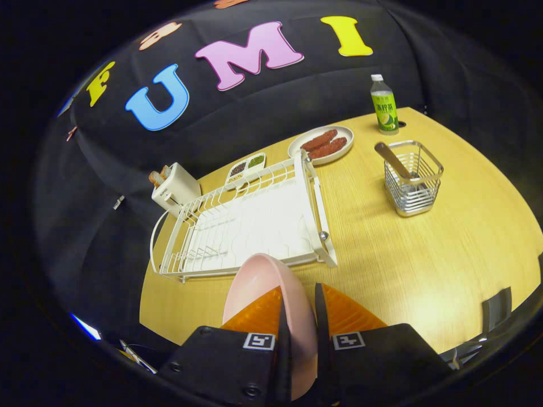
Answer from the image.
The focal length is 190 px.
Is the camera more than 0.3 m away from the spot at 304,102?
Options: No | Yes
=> Yes
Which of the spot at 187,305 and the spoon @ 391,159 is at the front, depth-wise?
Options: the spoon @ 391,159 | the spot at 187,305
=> the spoon @ 391,159
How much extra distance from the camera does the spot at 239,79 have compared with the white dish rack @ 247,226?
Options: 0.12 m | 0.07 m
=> 0.12 m
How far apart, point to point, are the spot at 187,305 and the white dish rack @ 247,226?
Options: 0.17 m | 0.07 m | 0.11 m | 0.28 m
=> 0.28 m
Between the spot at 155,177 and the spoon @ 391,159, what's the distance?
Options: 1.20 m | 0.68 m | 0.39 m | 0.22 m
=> 0.68 m
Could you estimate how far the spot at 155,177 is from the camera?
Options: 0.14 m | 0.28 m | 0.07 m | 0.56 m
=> 0.56 m
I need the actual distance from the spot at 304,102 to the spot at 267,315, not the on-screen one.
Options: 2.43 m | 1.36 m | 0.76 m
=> 0.76 m
